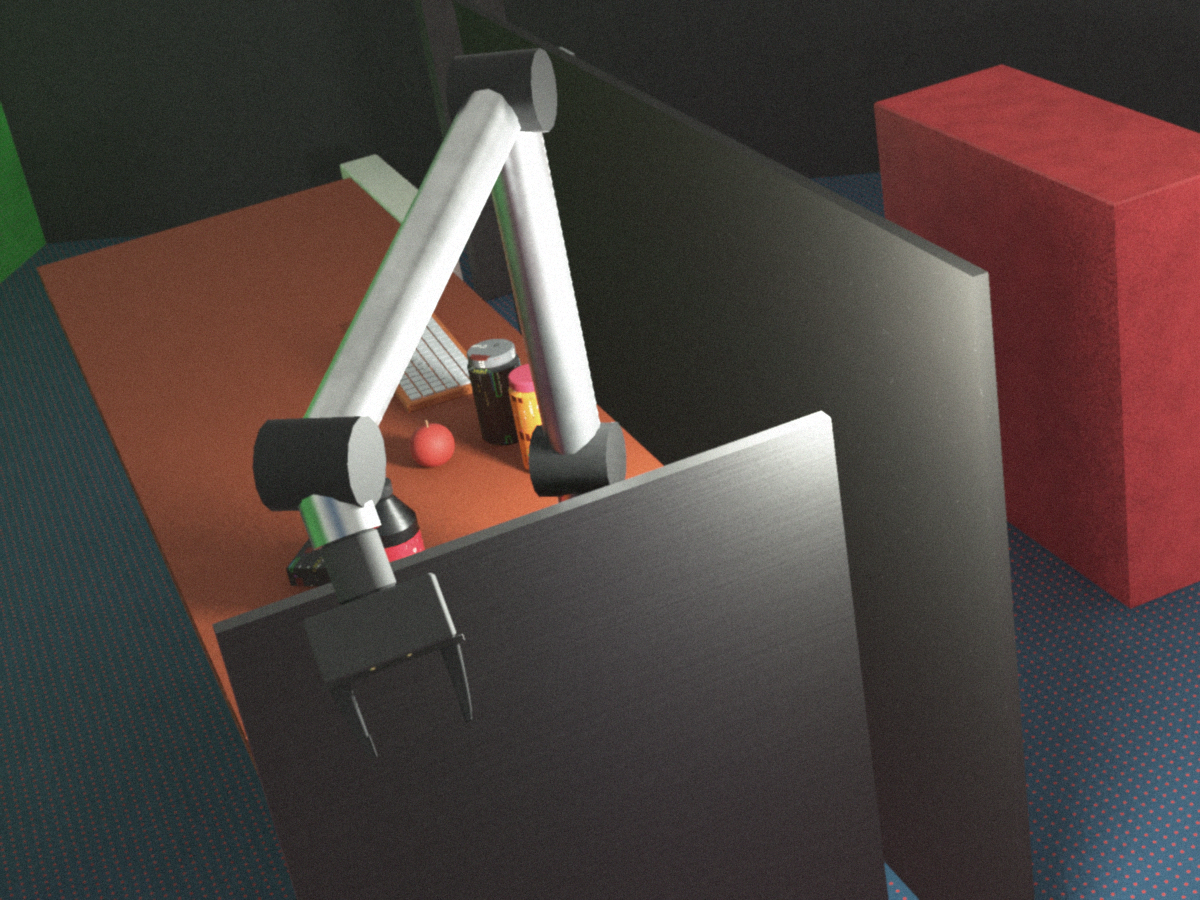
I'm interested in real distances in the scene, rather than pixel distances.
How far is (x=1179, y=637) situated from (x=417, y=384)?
60.24 inches

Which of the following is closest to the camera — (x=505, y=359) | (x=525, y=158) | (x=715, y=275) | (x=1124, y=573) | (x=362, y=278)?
(x=525, y=158)

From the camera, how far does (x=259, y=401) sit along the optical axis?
287.1 cm

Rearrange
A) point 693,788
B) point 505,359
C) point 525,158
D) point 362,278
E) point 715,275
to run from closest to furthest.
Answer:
point 525,158 < point 693,788 < point 505,359 < point 715,275 < point 362,278

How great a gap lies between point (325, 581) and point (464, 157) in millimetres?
711

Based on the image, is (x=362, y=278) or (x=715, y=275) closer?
(x=715, y=275)

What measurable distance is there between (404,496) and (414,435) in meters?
0.093

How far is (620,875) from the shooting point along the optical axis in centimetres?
206.0

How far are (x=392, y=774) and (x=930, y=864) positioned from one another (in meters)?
1.212

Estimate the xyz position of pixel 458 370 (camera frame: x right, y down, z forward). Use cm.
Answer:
(-21.2, -11.9, 280.9)

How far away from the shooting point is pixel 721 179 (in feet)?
8.976

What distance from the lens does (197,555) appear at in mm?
2465

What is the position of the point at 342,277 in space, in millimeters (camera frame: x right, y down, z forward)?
(-451, -302, 3281)

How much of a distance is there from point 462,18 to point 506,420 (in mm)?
1399

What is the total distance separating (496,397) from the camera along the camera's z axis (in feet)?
8.399

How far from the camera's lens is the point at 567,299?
2.004 metres

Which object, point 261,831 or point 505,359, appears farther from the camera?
point 261,831

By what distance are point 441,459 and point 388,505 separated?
0.373 metres

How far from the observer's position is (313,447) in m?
1.627

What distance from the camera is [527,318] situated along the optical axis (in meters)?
2.010

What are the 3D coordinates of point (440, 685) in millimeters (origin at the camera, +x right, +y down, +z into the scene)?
(-160, 236, 1877)

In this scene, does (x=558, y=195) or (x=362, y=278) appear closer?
(x=362, y=278)

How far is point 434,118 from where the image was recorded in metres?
5.977
